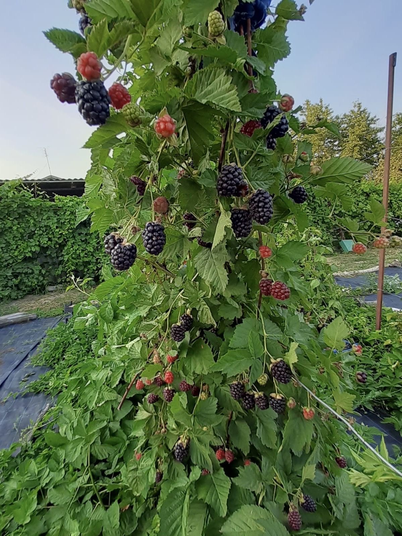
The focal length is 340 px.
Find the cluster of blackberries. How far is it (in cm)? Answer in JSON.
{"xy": [120, 252], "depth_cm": 31.1}
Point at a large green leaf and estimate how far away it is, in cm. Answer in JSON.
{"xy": [342, 170], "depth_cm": 35.0}
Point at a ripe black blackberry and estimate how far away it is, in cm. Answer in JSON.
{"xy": [93, 102], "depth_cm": 25.8}
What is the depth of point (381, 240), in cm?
37.0
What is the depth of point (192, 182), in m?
0.336
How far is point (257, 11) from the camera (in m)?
0.336
